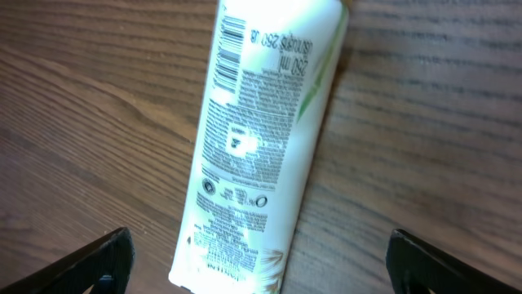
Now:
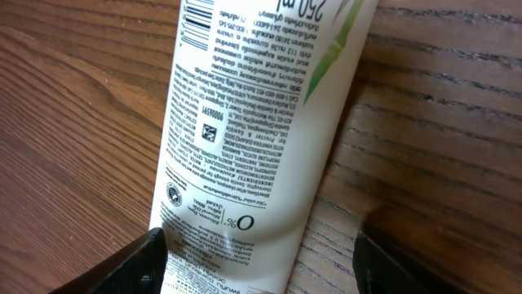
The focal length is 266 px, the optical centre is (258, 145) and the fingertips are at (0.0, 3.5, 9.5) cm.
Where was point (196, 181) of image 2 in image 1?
[227, 176]
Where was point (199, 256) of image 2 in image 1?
[228, 229]
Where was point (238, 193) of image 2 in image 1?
[256, 182]
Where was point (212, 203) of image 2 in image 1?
[238, 190]
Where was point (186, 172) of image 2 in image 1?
[219, 170]
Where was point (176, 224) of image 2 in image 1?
[211, 208]
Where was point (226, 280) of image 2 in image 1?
[248, 245]
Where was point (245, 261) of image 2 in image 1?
[261, 229]
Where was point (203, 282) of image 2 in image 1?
[230, 249]
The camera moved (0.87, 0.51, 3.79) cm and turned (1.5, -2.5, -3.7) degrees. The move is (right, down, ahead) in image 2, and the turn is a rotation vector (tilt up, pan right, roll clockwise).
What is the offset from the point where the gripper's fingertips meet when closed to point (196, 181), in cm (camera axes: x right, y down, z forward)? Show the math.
In image 1: (227, 176)
Lens distortion: small
With the camera's turn undone = (227, 176) rotated by (-1.5, 2.5, 3.7) degrees = (236, 181)
Shift in x = 236 - 196 = 40 px
Pixels from centre = 236 - 258 = -22 px
Depth = (focal length · move right - pixels from centre · move ahead) / shift = (266 · 0.87 - (-22) · 3.79) / 40 = (231.42 - (-83.38)) / 40 = 314.8 / 40 = 7.9 cm
Right of the camera = (x - centre x) · depth / focal length = (196 - 258) · 7.9 / 266 = -1.8 cm
Down from the camera = (y - centre y) · depth / focal length = (181 - 145) · 7.9 / 266 = 1.1 cm
From the fingertips = (right, down, depth) - fingertips = (-1.8, 1.1, 7.9) - (0.0, 3.5, 9.5) = (-1.8, -2.4, -1.6) cm
If I closed now, would that point be between the fingertips? no
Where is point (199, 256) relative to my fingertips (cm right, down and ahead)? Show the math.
In image 1: (228, 229)
Lens distortion: small
With the camera's turn undone = (228, 229) rotated by (-1.5, 2.5, 3.7) degrees = (234, 235)
Shift in x = 234 - 199 = 35 px
Pixels from centre = 234 - 258 = -24 px
Depth = (focal length · move right - pixels from centre · move ahead) / shift = (266 · 0.87 - (-24) · 3.79) / 35 = (231.42 - (-90.96)) / 35 = 322.38 / 35 = 9.2 cm
Right of the camera = (x - centre x) · depth / focal length = (199 - 258) · 9.2 / 266 = -2.0 cm
Down from the camera = (y - centre y) · depth / focal length = (256 - 145) · 9.2 / 266 = 3.8 cm
From the fingertips = (right, down, depth) - fingertips = (-2.0, 3.8, 9.2) - (0.0, 3.5, 9.5) = (-2.0, 0.3, -0.3) cm
If I closed now, would that point be between the fingertips? maybe
